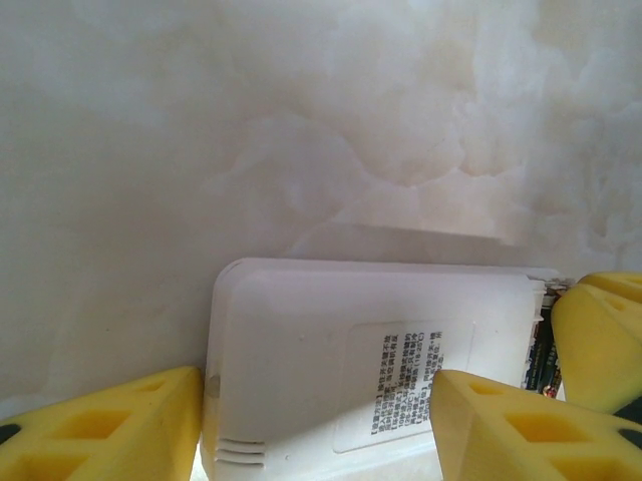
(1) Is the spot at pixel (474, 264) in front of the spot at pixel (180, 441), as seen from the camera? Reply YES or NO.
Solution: NO
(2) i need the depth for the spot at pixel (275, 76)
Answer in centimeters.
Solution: Around 9.1 cm
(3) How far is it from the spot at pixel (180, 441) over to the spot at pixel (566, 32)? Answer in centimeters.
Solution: Around 16.5 cm
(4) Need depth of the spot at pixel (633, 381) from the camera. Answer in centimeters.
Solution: Around 9.6 cm
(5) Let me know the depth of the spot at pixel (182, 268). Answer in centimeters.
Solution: Around 8.8 cm
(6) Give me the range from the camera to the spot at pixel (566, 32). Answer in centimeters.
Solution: Around 13.0 cm
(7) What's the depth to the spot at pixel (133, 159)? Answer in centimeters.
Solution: Around 8.1 cm
